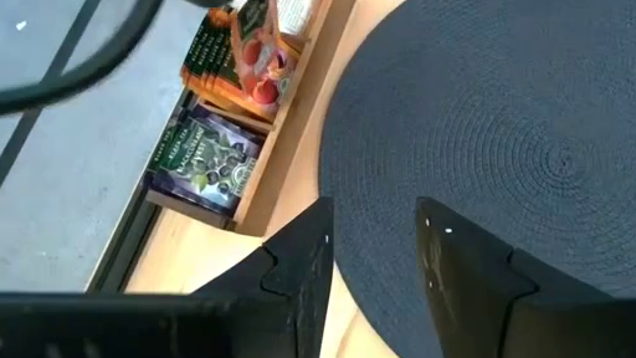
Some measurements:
**Question:** Check: the red tea packet at <265, 55> lies to the left of the end effector? (Y/N)
**Answer:** Y

**Question:** What depth does the camera see the red tea packet at <265, 55> at (metres)?
**Answer:** approximately 0.299 meters

**Question:** On the wrist camera, does the arm need to shift up or down to be pointed dead at the red tea packet at <265, 55>?
**Answer:** up

